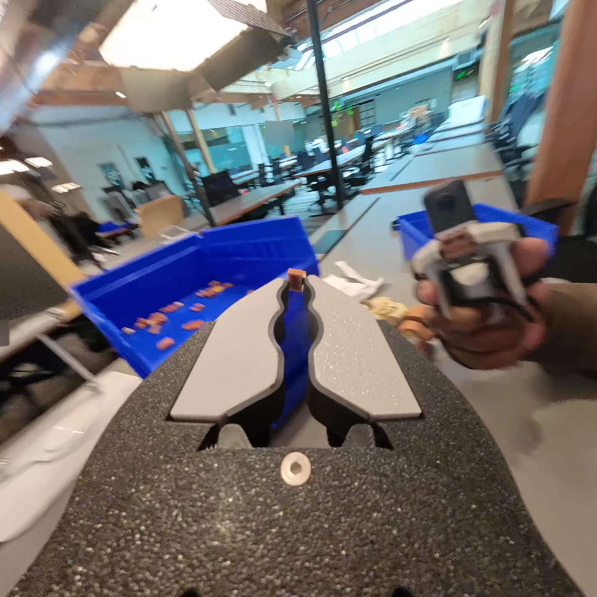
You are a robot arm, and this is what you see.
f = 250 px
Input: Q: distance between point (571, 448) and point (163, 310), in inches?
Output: 21.4 inches.
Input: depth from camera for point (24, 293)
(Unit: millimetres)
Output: 378 millimetres.
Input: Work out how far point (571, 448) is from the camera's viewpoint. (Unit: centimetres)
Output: 23.4 centimetres.
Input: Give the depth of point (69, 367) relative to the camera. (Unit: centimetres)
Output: 196.8 centimetres.
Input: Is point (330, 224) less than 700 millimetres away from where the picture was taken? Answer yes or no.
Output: No.
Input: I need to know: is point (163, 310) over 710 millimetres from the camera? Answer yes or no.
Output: No.
